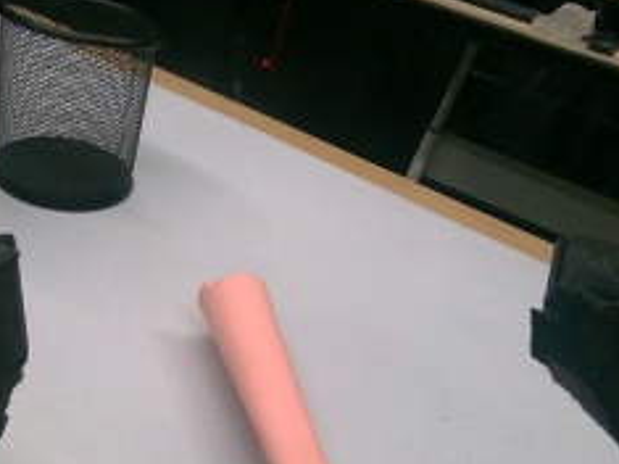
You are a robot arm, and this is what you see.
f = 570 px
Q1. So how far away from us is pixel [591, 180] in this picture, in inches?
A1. 65.9 inches

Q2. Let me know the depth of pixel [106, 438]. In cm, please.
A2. 19.4 centimeters

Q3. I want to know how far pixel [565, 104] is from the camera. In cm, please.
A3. 162.2 centimeters

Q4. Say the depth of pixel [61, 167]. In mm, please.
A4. 289 millimeters

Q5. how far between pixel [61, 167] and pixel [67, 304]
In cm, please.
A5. 8.4 centimeters

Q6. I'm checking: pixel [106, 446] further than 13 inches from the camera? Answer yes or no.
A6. no

